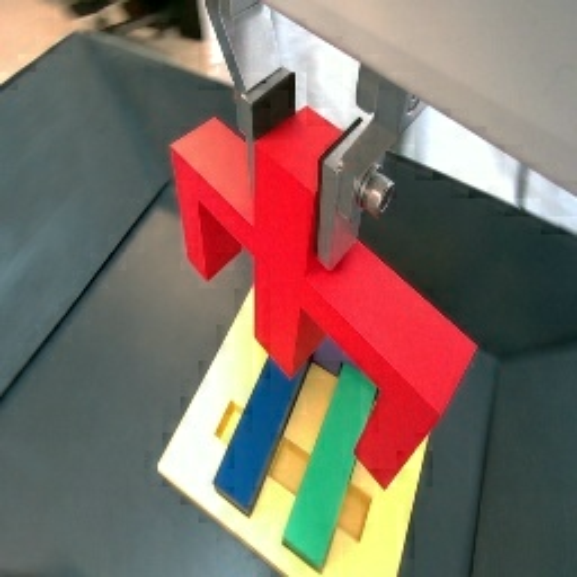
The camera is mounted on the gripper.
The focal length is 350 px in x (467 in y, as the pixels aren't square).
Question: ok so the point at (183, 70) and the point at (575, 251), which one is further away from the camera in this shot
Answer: The point at (183, 70)

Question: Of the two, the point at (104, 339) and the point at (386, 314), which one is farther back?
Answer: The point at (104, 339)

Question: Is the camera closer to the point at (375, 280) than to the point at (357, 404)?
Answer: Yes

